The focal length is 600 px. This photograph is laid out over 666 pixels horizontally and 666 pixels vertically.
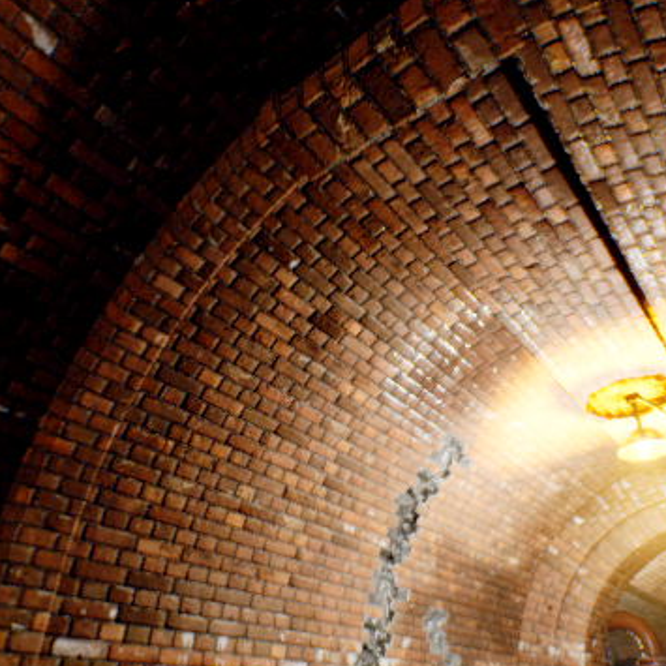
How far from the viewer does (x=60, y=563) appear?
277 centimetres

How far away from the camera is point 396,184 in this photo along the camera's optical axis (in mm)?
3125

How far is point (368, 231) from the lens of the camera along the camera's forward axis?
349 cm

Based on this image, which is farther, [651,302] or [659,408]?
[659,408]

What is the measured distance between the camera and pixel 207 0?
2.43 meters

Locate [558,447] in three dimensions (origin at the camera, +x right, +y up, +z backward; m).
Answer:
(2.23, -1.14, -5.74)

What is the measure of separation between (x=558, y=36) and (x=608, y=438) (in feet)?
14.4

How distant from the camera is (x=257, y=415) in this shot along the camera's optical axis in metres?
3.83

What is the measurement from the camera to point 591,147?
3.01 meters

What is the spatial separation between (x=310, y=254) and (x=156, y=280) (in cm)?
91

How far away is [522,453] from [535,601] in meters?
2.24

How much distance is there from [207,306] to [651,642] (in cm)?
641

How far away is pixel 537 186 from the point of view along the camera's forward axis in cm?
311

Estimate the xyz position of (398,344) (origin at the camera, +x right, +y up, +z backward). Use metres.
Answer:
(0.46, -0.09, -4.15)

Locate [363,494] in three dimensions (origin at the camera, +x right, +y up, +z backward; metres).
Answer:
(0.24, -1.28, -4.59)

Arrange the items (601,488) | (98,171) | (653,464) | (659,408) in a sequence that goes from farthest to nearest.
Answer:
(601,488)
(653,464)
(659,408)
(98,171)

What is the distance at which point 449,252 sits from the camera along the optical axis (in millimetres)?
3524

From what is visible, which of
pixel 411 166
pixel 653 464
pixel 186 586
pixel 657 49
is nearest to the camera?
pixel 657 49

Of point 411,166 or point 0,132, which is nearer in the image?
point 0,132

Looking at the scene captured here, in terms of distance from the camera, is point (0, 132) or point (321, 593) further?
point (321, 593)

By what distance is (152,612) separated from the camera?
3.27m

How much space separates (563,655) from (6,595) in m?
5.93

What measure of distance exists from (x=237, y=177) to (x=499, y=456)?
3773mm
